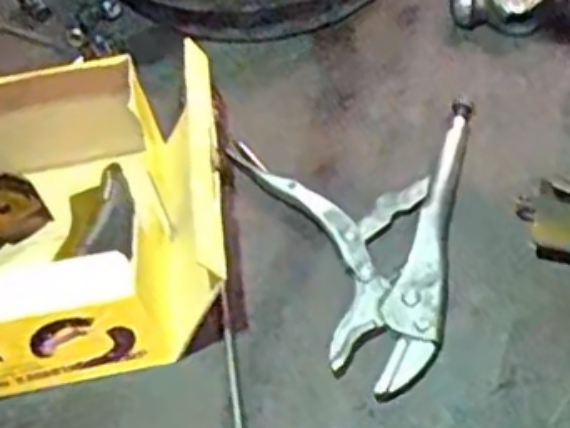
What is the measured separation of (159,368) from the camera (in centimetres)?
62.1

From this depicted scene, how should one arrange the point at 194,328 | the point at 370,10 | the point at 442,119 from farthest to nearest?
1. the point at 370,10
2. the point at 442,119
3. the point at 194,328

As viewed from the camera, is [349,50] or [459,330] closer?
[459,330]

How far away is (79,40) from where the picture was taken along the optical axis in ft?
2.630

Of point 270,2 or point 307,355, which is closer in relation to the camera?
point 307,355

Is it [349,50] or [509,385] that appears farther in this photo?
[349,50]

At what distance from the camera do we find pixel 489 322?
592mm

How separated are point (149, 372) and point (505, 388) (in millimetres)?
226

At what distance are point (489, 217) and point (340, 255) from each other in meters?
0.106

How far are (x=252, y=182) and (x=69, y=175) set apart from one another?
14.2cm

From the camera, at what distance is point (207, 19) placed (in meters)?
0.765

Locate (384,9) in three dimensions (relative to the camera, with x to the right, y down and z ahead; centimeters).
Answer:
(8.4, -17.3, 78.2)

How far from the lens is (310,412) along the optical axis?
581 millimetres

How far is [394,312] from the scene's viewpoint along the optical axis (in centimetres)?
59.8

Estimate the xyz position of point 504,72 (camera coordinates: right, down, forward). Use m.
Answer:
(0.170, -0.110, 0.709)

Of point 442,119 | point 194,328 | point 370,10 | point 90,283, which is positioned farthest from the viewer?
point 370,10

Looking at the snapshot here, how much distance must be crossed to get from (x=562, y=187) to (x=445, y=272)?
0.308 feet

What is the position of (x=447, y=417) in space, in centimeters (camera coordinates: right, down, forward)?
(9.8, 12.2, 56.5)

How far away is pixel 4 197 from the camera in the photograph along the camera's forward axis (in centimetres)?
67.1

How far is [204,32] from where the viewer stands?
2.528 feet

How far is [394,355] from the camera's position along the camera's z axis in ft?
1.920

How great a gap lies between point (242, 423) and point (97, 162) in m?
0.245

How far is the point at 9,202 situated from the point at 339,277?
0.763 feet
